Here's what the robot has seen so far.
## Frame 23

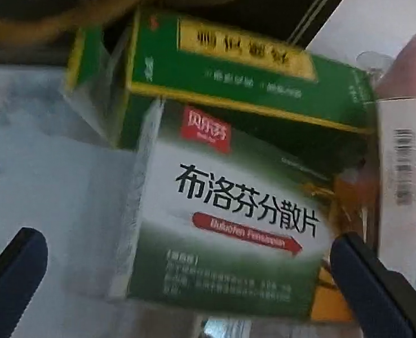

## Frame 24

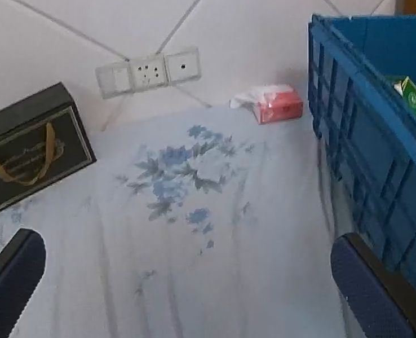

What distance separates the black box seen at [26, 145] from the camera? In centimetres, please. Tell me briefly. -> Measured from the camera, the black box seen at [26, 145] is 65.5 cm away.
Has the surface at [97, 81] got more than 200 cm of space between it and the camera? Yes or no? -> No
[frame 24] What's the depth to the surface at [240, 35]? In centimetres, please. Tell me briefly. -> From where the picture was taken, the surface at [240, 35] is about 80.5 cm away.
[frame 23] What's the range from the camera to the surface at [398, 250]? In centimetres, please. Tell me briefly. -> The distance from the camera to the surface at [398, 250] is 15.3 cm.
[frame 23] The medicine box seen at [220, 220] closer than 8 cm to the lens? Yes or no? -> No
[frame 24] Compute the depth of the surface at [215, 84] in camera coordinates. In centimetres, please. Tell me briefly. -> Along the camera's viewing axis, the surface at [215, 84] is 88.2 cm out.
